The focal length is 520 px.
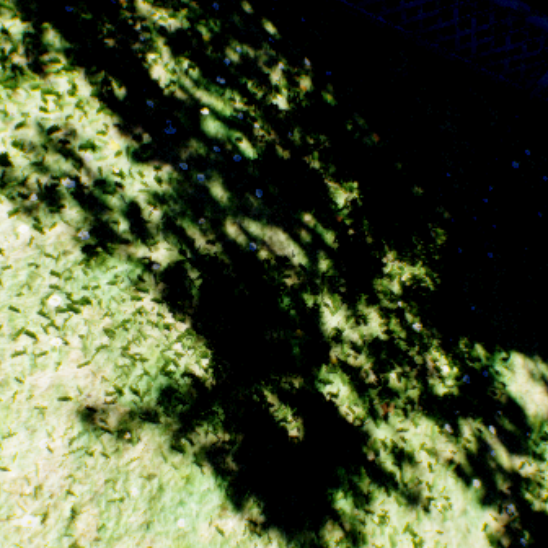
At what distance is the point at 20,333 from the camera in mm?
3496

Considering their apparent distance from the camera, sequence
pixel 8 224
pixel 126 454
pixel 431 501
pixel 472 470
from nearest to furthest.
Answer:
pixel 126 454 < pixel 8 224 < pixel 431 501 < pixel 472 470

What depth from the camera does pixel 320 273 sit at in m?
4.96

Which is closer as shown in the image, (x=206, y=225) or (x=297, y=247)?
(x=206, y=225)

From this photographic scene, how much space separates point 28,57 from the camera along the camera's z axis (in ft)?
14.8

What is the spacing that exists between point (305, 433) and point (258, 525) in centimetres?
82

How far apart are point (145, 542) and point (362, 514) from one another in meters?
1.74

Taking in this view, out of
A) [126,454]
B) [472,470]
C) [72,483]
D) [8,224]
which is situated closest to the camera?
[72,483]

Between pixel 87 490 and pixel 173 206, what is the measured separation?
2393 mm

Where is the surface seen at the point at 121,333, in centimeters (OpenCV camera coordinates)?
(-115, 46, 384)

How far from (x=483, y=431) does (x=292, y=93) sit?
4022mm

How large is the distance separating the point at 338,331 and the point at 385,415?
0.83m

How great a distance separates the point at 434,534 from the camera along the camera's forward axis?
427 centimetres

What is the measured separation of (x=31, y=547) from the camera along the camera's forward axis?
2996mm

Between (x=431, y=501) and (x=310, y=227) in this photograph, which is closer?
(x=431, y=501)

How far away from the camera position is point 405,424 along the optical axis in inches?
182

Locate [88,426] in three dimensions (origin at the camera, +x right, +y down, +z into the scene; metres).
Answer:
(-1.27, 1.05, 3.45)

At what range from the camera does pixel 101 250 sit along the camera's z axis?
157 inches

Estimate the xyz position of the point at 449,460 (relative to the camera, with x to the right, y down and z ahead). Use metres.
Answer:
(1.57, 1.69, 4.65)

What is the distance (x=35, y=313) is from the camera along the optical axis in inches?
142

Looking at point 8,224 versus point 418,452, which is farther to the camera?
point 418,452

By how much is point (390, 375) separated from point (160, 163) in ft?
9.29

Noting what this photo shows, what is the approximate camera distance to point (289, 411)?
4.05 meters
